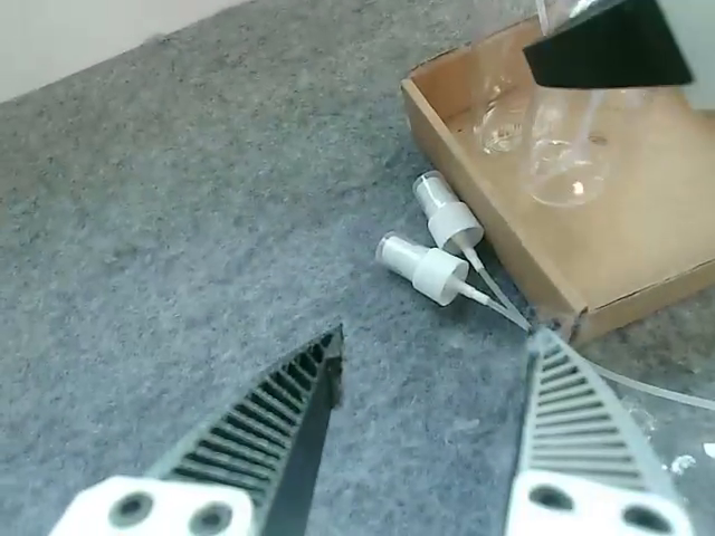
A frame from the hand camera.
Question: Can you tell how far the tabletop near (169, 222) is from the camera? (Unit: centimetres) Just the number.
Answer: 30.1

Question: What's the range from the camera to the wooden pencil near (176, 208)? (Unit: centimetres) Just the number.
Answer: not in frame

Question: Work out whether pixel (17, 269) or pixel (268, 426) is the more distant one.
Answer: pixel (17, 269)

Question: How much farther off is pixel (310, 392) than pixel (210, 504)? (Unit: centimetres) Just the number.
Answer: 3.3

